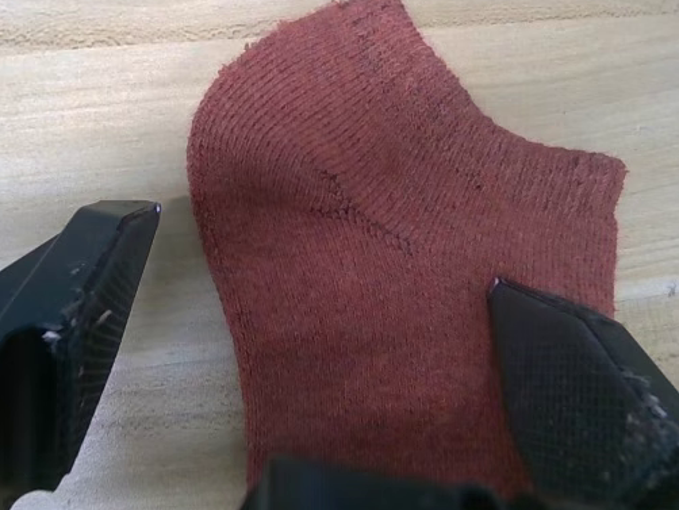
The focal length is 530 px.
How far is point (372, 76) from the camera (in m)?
0.119
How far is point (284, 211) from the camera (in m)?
0.106
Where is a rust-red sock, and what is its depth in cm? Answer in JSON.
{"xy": [363, 200], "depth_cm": 10.9}
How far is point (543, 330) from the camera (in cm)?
8.6
